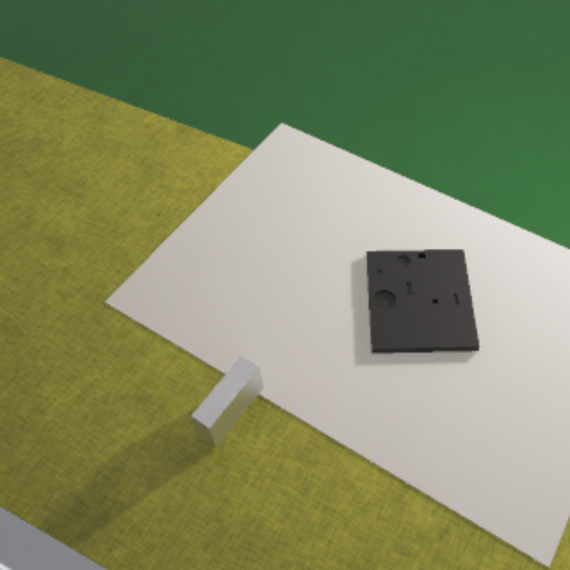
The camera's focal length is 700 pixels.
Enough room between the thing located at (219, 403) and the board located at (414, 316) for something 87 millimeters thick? Yep.
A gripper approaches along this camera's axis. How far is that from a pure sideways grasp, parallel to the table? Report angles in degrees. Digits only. 56
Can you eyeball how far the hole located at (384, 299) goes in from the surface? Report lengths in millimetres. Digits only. 5
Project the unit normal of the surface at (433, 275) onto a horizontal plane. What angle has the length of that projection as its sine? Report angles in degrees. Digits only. 0
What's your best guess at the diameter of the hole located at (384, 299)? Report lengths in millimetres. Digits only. 32
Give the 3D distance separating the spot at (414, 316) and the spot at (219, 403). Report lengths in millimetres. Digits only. 291
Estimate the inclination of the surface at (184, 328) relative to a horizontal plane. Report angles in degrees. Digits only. 0
